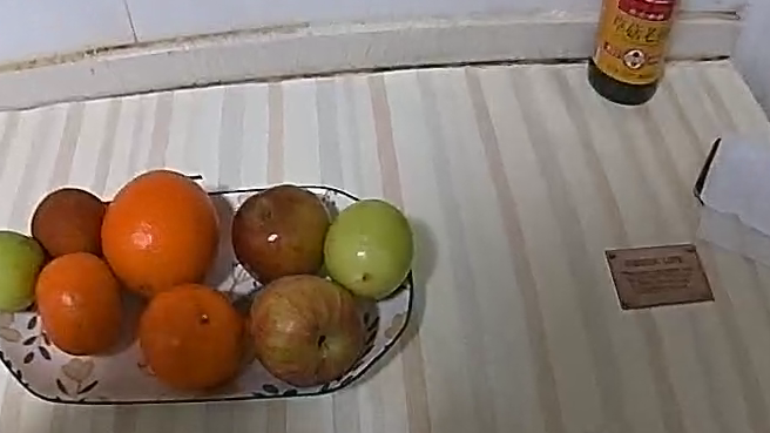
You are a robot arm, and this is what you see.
[request] the red apple at pixel (305, 323), width
[reply] 6.3cm
[request] the round green apple at pixel (371, 237), width
[reply] 5.3cm
[request] Looking at this photo, is the red apple at pixel (305, 323) or the brown label at pixel (650, 275) farther from where the picture was taken?
[reply] the brown label
